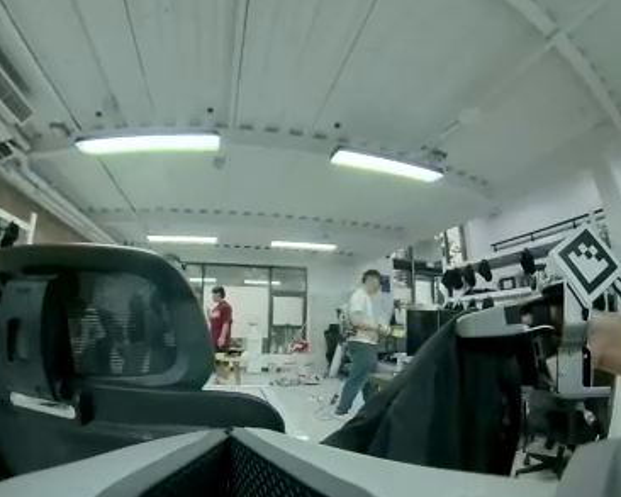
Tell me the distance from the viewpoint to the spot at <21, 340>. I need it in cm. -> 13 cm.
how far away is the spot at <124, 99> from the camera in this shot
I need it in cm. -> 174 cm.
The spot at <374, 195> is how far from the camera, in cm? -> 399 cm.
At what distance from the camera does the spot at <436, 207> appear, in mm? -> 4373 mm.
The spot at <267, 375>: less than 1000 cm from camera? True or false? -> True.
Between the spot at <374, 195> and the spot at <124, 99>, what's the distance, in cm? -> 336 cm.
